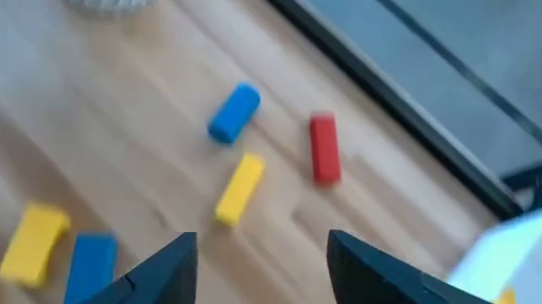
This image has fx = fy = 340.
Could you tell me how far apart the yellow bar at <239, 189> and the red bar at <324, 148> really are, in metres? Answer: Best guess: 0.107 metres.
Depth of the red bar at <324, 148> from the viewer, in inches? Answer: 14.6 inches, roughly.
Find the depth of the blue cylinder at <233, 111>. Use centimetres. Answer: That's 35.4 centimetres.
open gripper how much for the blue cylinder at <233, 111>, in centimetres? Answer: Approximately 3.3 centimetres.
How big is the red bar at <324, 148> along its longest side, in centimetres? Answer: Roughly 8.4 centimetres.
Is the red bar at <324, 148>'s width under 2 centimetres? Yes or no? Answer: No.
